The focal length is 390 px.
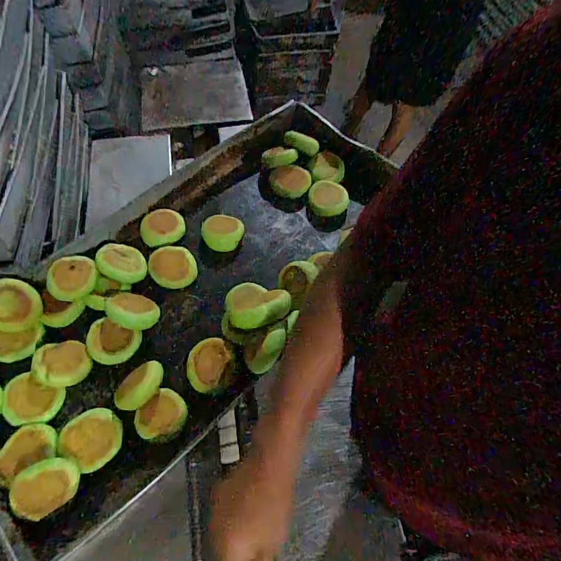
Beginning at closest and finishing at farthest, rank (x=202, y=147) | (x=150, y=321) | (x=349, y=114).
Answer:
(x=150, y=321), (x=349, y=114), (x=202, y=147)

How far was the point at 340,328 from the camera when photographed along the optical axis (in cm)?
58.9

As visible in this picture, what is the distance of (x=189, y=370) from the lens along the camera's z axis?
573 mm

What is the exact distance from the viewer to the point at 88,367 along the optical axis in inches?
23.29

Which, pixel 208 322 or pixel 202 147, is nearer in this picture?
pixel 208 322

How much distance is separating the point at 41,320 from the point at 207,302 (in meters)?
0.255

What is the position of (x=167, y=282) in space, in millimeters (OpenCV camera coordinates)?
(-189, 3, 655)

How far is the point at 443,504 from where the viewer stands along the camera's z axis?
511mm

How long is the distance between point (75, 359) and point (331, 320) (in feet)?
1.275

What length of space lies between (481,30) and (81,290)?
29.72 inches

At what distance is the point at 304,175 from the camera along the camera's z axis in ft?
2.558

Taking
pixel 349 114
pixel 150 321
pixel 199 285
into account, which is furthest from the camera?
pixel 349 114

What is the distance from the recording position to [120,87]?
3.289 feet

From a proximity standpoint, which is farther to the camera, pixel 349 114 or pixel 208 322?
pixel 349 114

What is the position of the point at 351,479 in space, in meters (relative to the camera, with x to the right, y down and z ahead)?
(0.097, 0.273, 0.539)

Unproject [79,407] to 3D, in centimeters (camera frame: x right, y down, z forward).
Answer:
(-30.1, 19.1, 58.8)

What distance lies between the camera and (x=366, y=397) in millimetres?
573

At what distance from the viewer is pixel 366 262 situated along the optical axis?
0.604 m

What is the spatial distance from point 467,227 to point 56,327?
0.637 m

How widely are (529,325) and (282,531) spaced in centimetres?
42.8

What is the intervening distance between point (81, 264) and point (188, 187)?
24.5cm

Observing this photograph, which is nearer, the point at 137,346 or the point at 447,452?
the point at 447,452

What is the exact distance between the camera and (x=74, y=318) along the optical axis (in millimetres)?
636
